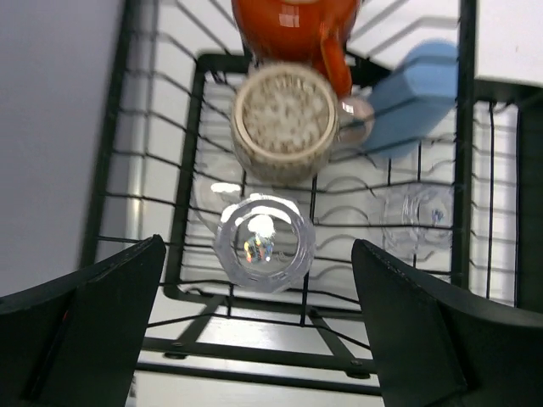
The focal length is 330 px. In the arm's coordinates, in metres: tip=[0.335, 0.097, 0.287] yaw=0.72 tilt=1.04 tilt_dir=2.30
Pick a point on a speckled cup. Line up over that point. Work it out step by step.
Speckled cup: pixel (285, 119)
Spot straight below the gripper: (267, 253)
Error right in the image ≈ 0.014 m
Error up in the image ≈ 0.075 m
Image right, in the arm's axes = (cos(yaw), sin(yaw)) = (cos(0.72), sin(0.72)) = (0.752, 0.659)
Image up, in the arm's axes = (-sin(yaw), cos(yaw)) = (-0.659, 0.752)
Move = error right × image right + error up × image up = 0.014 × (0.752, 0.659) + 0.075 × (-0.659, 0.752) = (-0.039, 0.066) m
Target = tip + move = (0.335, 0.097) + (-0.039, 0.066) = (0.296, 0.163) m
Length of the move = √((-0.039)² + 0.066²) = 0.077 m
Lined up to begin with (within 0.02 m)? 0.077 ≥ 0.02, so no
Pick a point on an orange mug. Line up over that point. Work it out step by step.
Orange mug: pixel (283, 30)
Spot straight below the gripper: (267, 253)
Error right in the image ≈ 0.011 m
Error up in the image ≈ 0.125 m
Image right, in the arm's axes = (cos(yaw), sin(yaw)) = (cos(0.72), sin(0.72)) = (0.752, 0.659)
Image up, in the arm's axes = (-sin(yaw), cos(yaw)) = (-0.659, 0.752)
Move = error right × image right + error up × image up = 0.011 × (0.752, 0.659) + 0.125 × (-0.659, 0.752) = (-0.074, 0.101) m
Target = tip + move = (0.335, 0.097) + (-0.074, 0.101) = (0.261, 0.198) m
Length of the move = √((-0.074)² + 0.101²) = 0.125 m
Lined up to begin with (within 0.02 m)? 0.125 ≥ 0.02, so no
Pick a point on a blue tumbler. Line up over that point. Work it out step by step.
Blue tumbler: pixel (410, 102)
Spot straight below the gripper: (267, 253)
Error right in the image ≈ 0.126 m
Error up in the image ≈ 0.132 m
Image right, in the arm's axes = (cos(yaw), sin(yaw)) = (cos(0.72), sin(0.72)) = (0.752, 0.659)
Image up, in the arm's axes = (-sin(yaw), cos(yaw)) = (-0.659, 0.752)
Move = error right × image right + error up × image up = 0.126 × (0.752, 0.659) + 0.132 × (-0.659, 0.752) = (0.008, 0.182) m
Target = tip + move = (0.335, 0.097) + (0.008, 0.182) = (0.343, 0.279) m
Length of the move = √(0.008² + 0.182²) = 0.182 m
Lined up to begin with (within 0.02 m)? 0.182 ≥ 0.02, so no
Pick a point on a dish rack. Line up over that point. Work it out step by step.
Dish rack: pixel (481, 150)
Spot straight below the gripper: (267, 253)
Error right in the image ≈ 0.270 m
Error up in the image ≈ 0.133 m
Image right, in the arm's axes = (cos(yaw), sin(yaw)) = (cos(0.72), sin(0.72)) = (0.752, 0.659)
Image up, in the arm's axes = (-sin(yaw), cos(yaw)) = (-0.659, 0.752)
Move = error right × image right + error up × image up = 0.270 × (0.752, 0.659) + 0.133 × (-0.659, 0.752) = (0.115, 0.278) m
Target = tip + move = (0.335, 0.097) + (0.115, 0.278) = (0.450, 0.375) m
Length of the move = √(0.115² + 0.278²) = 0.301 m
Lined up to begin with (within 0.02 m)? 0.301 ≥ 0.02, so no
